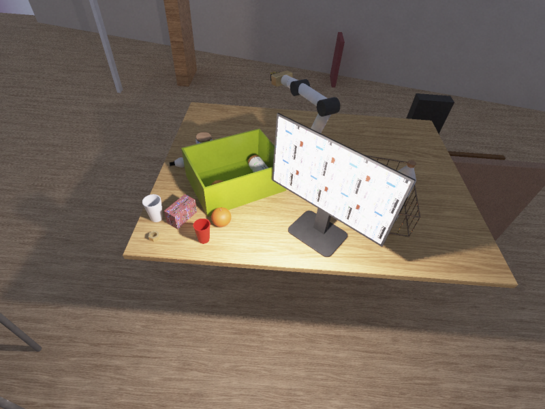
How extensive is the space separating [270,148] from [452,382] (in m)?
1.568

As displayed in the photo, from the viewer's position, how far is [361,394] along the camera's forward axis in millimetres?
1689

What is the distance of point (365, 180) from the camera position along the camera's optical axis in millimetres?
1081

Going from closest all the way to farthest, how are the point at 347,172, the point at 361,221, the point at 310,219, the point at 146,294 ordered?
the point at 347,172 → the point at 361,221 → the point at 310,219 → the point at 146,294

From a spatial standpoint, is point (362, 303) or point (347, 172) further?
point (362, 303)

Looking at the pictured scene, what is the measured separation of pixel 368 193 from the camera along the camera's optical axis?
110.3 cm

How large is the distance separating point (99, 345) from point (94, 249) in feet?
2.240

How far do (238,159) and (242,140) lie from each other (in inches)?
4.68

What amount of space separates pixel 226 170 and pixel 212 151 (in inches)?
4.91

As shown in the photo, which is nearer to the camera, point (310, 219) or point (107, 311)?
point (310, 219)

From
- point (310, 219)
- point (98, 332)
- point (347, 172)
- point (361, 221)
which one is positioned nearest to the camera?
point (347, 172)

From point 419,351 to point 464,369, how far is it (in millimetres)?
245

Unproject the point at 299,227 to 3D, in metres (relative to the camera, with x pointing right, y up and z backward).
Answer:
(0.116, -0.099, -1.417)

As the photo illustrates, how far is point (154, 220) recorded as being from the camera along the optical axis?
1.395 m

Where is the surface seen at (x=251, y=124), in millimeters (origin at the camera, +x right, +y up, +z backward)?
(-129, 482, -1970)

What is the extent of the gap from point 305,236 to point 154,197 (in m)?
0.658

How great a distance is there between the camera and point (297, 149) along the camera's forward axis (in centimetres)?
121.2

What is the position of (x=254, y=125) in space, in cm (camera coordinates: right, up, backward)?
(-10.8, 47.7, -196.6)

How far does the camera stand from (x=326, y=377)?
1734 millimetres

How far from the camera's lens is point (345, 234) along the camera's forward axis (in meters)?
1.402

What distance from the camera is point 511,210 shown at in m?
2.106

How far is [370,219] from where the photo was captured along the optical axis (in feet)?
3.806
